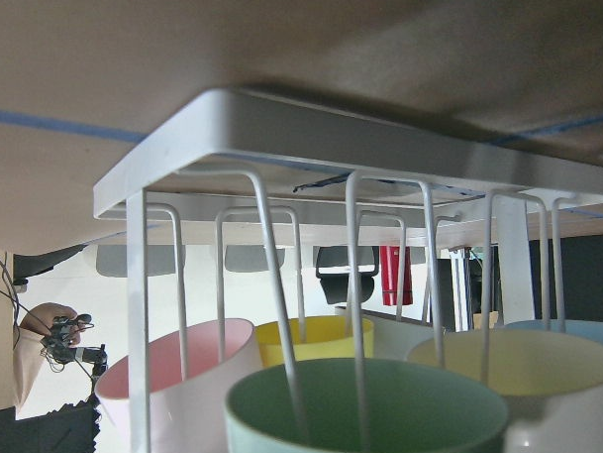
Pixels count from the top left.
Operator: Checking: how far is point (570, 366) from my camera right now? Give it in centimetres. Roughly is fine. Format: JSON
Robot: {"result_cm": 18}
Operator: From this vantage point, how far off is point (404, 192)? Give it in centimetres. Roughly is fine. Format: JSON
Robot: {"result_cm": 27}
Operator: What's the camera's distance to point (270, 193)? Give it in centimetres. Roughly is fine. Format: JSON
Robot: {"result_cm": 25}
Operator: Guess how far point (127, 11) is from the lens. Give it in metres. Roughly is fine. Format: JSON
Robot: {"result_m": 0.07}
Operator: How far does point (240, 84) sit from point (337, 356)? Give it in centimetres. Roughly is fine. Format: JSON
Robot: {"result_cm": 17}
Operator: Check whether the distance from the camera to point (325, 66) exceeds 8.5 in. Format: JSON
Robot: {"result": false}
